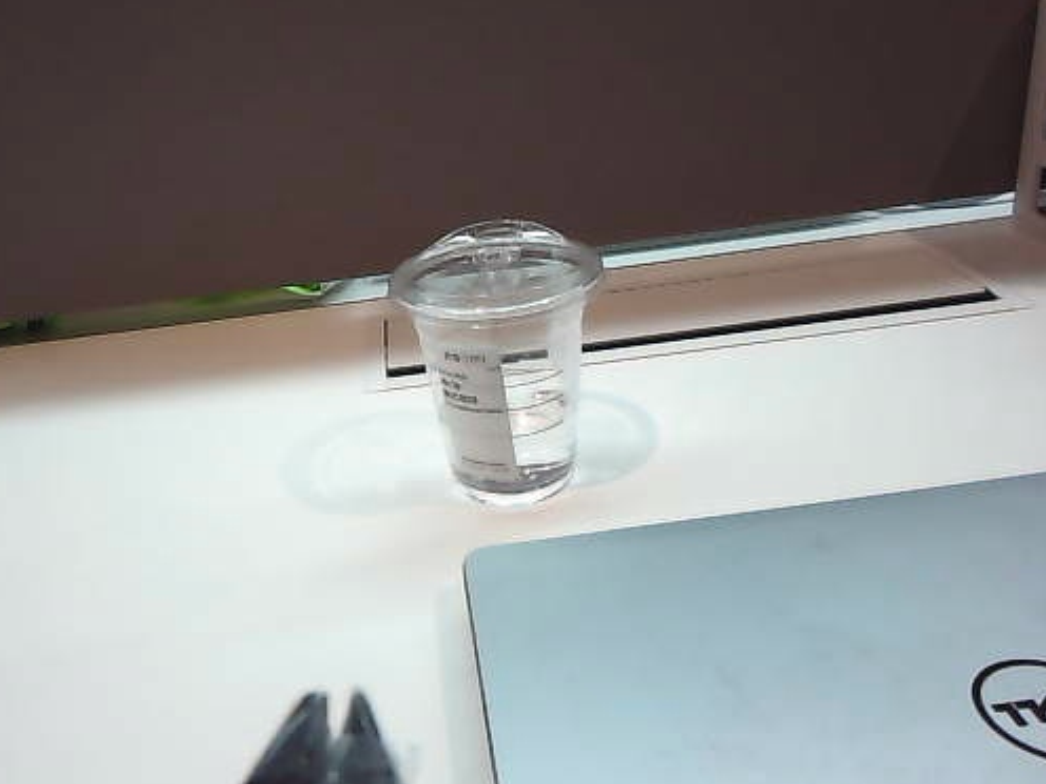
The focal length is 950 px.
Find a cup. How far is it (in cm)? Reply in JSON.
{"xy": [498, 291], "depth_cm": 39.3}
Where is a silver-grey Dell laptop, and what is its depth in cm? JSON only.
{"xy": [882, 650], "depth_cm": 30.3}
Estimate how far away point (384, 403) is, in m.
0.55
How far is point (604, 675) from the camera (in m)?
0.31
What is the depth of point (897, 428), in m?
0.46
